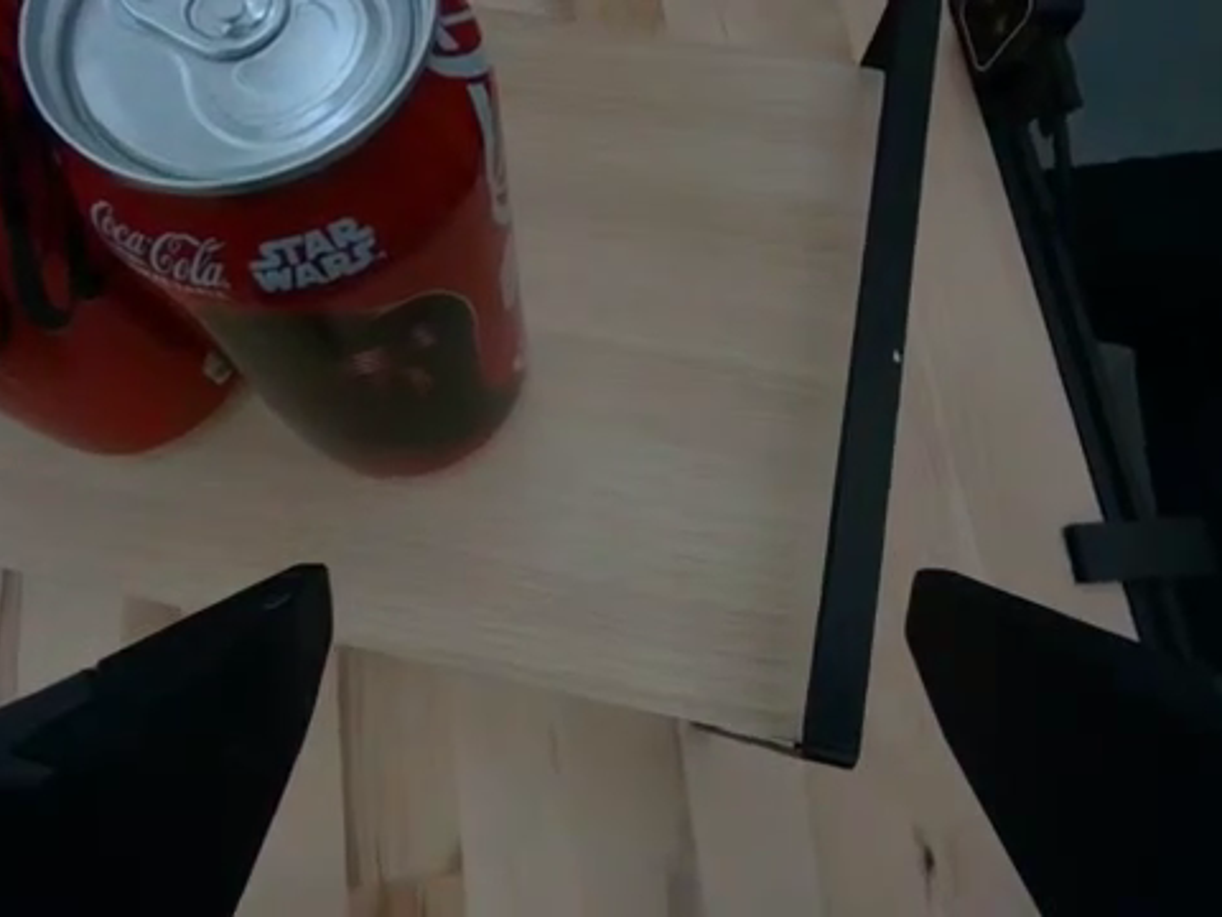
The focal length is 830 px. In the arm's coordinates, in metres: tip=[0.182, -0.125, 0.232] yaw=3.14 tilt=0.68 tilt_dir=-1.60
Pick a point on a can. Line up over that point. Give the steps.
Can: pixel (278, 126)
Where the gripper would land: (587, 673)
Gap right in the picture ~ -0.044 m
Gap up in the picture ~ 0.056 m
Picture right, in the arm's axes = (cos(yaw), sin(yaw)) = (cos(3.14), sin(3.14)) = (-1.000, 0.002)
Picture up, in the arm's axes = (-sin(yaw), cos(yaw)) = (-0.002, -1.000)
Move = gap right * picture right + gap up * picture up = -0.044 * (-1.000, 0.002) + 0.056 * (-0.002, -1.000) = (0.044, -0.056) m
Target = tip + move = (0.182, -0.125) + (0.044, -0.056) = (0.226, -0.181) m
Length of the move = sqrt(0.044**2 + (-0.056)**2) = 0.071 m
Already lined up (within 0.02 m)? 0.071 >= 0.02, so no
